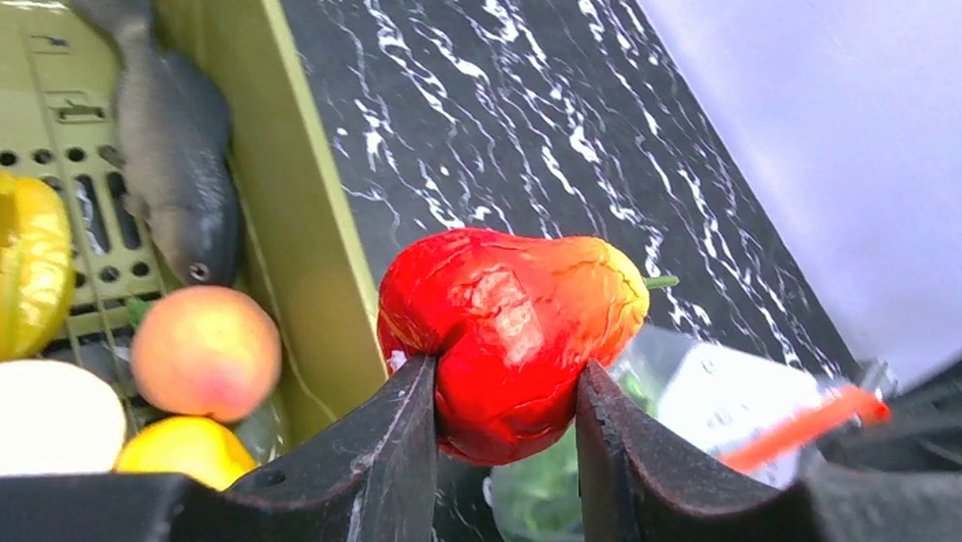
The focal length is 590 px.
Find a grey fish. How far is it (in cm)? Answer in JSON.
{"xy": [171, 108], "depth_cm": 33.9}
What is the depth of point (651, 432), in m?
0.093
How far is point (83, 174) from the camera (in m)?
0.346
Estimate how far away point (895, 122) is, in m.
0.653
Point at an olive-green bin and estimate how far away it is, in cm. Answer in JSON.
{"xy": [34, 67], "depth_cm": 34.5}
